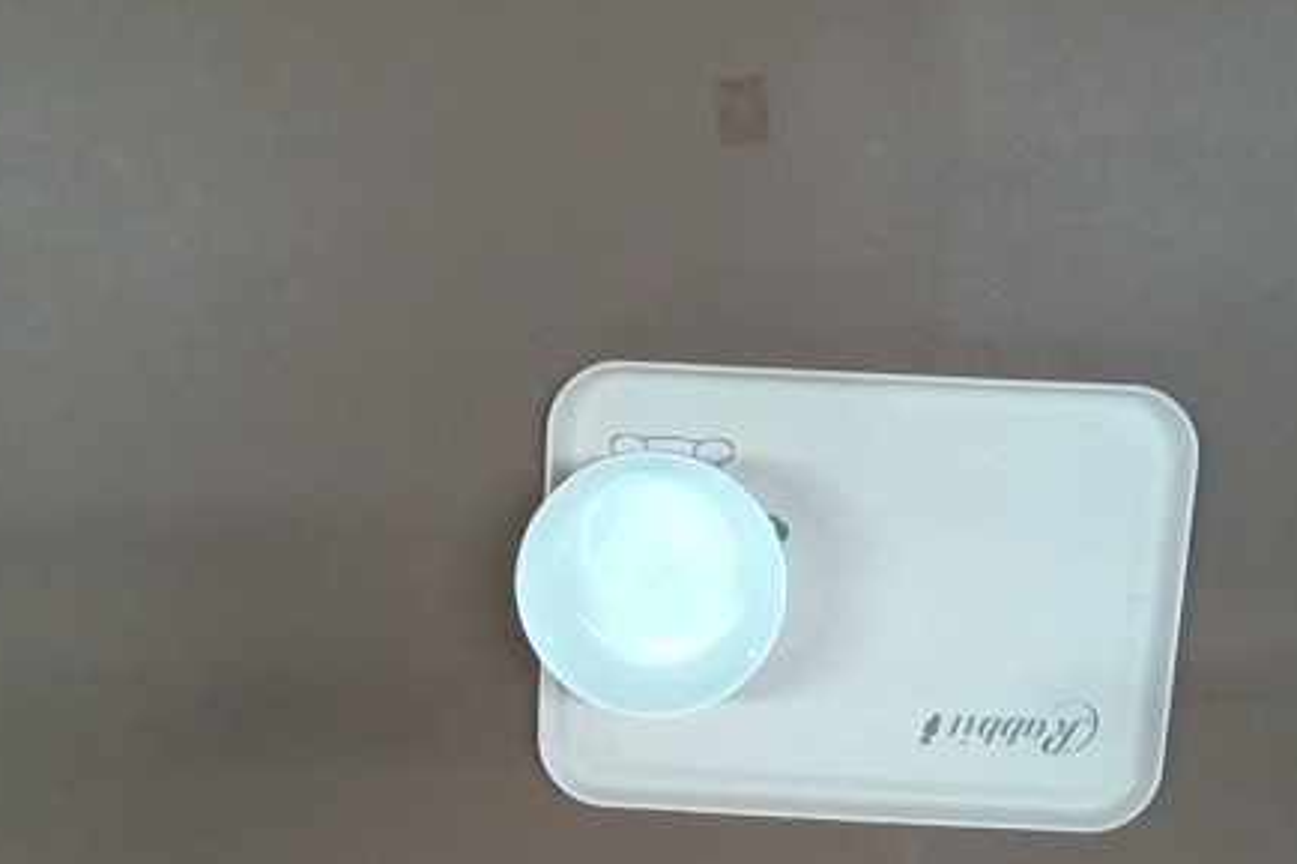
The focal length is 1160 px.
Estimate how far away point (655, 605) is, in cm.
54.8
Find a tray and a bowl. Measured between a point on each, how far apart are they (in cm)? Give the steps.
Tray: at (1014, 554), depth ≈ 55.6 cm
Bowl: at (649, 590), depth ≈ 54.7 cm
Offset across the image ≈ 17.6 cm
Depth offset = 55.6 - 54.7 = 0.9 cm
Distance = sqrt(offset across the image^2 + depth offset^2) = sqrt(17.6^2 + 0.9^2) = 17.6 cm
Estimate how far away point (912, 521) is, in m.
0.556
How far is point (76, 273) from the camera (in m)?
0.554
